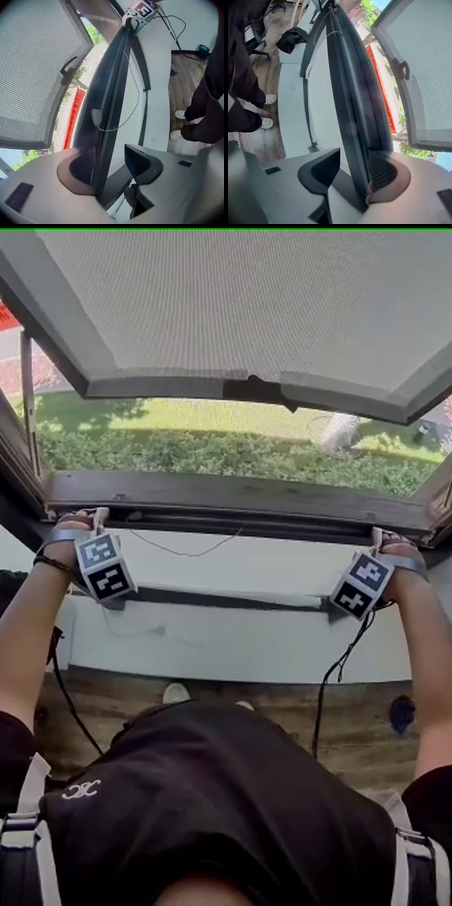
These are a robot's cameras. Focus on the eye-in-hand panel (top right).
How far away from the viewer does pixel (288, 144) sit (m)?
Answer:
0.708 metres
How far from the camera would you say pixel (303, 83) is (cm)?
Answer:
91.4 centimetres
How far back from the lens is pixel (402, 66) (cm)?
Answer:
24.0 centimetres
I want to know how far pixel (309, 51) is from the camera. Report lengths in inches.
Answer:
21.9 inches
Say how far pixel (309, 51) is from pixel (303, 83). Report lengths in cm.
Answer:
43.7 centimetres
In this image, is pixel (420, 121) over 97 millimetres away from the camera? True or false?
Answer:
true
